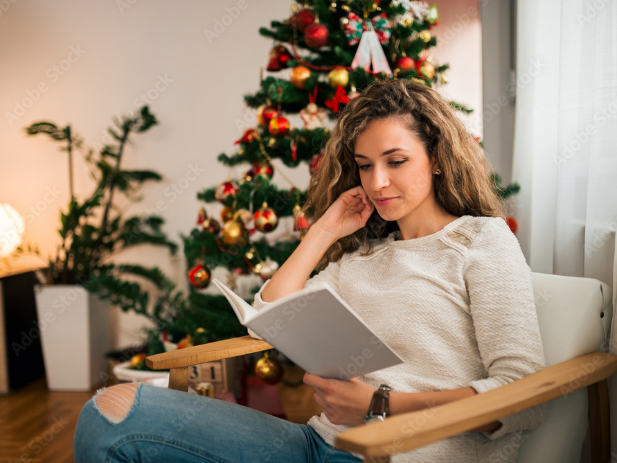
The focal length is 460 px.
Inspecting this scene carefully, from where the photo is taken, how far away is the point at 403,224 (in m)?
1.17

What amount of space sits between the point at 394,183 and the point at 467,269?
0.85ft

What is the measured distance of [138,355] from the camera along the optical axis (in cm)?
222

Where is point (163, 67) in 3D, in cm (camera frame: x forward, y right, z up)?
(274, -87, 98)

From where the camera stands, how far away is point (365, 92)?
1.19 metres

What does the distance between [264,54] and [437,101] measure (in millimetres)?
1801

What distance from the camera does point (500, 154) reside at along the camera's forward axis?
198cm

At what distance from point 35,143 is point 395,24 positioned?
2.33 metres

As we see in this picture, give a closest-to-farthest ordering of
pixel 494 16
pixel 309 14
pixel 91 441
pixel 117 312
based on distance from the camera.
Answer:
pixel 91 441 → pixel 309 14 → pixel 494 16 → pixel 117 312

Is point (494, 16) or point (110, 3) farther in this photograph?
point (110, 3)

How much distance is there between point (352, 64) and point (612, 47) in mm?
710

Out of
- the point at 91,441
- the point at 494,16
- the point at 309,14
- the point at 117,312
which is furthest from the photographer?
the point at 117,312

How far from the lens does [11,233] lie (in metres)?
2.56

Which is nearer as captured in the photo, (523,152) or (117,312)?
(523,152)

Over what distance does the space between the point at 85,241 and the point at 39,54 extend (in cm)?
124

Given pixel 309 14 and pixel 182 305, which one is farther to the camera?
pixel 182 305

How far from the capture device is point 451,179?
110 centimetres

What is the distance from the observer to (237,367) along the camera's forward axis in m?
2.08

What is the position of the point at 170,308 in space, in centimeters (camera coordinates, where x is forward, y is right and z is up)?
(271, -82, -46)

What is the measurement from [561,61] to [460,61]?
3.91ft

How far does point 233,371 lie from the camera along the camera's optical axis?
204 centimetres

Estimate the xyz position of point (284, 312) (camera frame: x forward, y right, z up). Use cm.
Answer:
(74, -4, -13)

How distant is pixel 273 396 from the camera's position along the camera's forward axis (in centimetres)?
224
